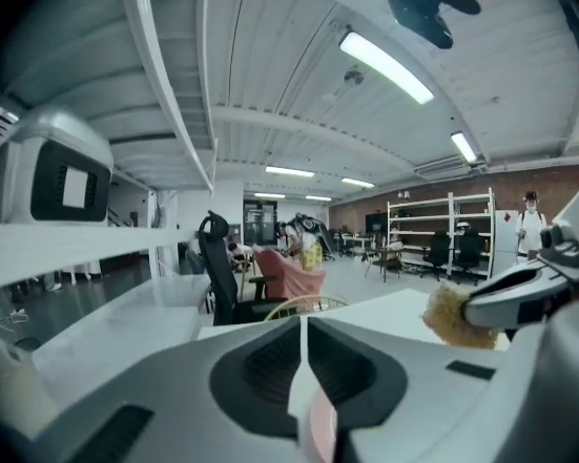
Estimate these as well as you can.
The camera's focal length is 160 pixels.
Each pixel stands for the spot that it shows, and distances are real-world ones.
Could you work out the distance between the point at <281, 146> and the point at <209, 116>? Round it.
Around 2.6 metres, point to point.
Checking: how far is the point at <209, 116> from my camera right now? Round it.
1.0 metres or so.
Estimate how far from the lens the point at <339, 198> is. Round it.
5.8 metres from the camera.
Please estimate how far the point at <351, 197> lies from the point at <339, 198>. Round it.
Just about 0.5 metres.
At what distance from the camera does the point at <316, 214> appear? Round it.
Roughly 5.7 metres from the viewpoint.
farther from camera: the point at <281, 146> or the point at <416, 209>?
Probably the point at <416, 209>.
